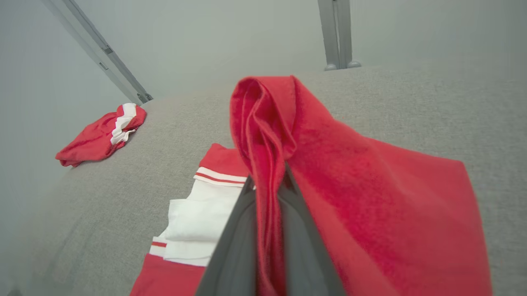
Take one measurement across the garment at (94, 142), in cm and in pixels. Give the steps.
Real span ≈ 21.7 cm
Edge pixels: (63, 165), (143, 109)
Span in the image = sqrt((143 - 63)^2 + (165 - 109)^2) = 98 px
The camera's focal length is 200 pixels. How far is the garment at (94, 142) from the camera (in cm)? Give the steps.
Depth = focal length * real span / span in the image = 200 * 21.7 / 98 = 44.3 cm
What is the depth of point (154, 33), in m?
0.792
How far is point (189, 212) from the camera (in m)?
0.201
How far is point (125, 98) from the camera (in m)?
0.974
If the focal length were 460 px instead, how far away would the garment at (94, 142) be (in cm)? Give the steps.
Depth = focal length * real span / span in the image = 460 * 21.7 / 98 = 101.9 cm
